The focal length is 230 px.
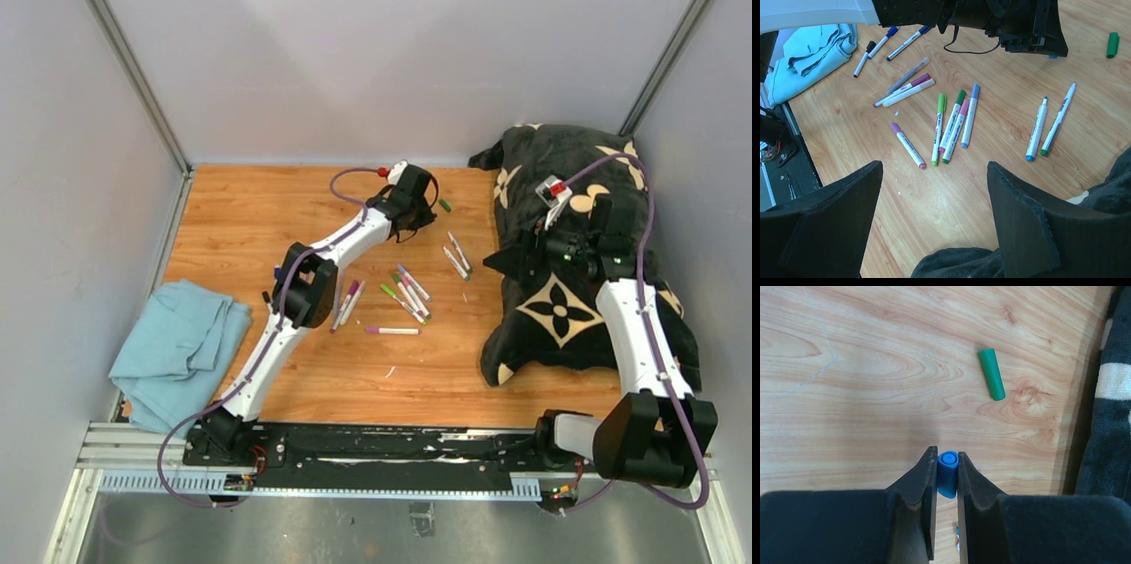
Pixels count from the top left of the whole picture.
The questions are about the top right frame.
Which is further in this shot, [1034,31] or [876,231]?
[876,231]

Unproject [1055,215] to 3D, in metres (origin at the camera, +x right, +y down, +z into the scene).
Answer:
(0.031, 0.022, 0.062)

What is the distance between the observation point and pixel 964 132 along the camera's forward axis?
39.3 centimetres

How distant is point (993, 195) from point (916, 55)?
0.449 m

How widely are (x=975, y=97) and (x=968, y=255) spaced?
0.257 metres

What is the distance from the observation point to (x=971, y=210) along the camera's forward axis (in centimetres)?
35.5

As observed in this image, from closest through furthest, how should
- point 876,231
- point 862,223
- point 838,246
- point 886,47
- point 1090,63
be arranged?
1. point 838,246
2. point 862,223
3. point 1090,63
4. point 876,231
5. point 886,47

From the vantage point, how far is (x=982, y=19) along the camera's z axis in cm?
27.1

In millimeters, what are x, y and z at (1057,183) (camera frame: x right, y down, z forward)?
(164, 66, 323)

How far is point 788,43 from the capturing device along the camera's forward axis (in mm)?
699

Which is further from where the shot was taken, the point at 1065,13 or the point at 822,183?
the point at 822,183

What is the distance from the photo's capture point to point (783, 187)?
0.523m

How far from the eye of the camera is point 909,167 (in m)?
0.422

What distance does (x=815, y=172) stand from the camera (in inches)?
20.11

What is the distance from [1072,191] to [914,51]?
1.391 feet

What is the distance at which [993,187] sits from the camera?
0.131 m

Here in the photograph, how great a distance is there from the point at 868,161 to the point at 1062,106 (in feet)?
1.213

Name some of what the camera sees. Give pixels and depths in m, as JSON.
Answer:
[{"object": "pens", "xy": [949, 129], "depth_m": 0.407}]
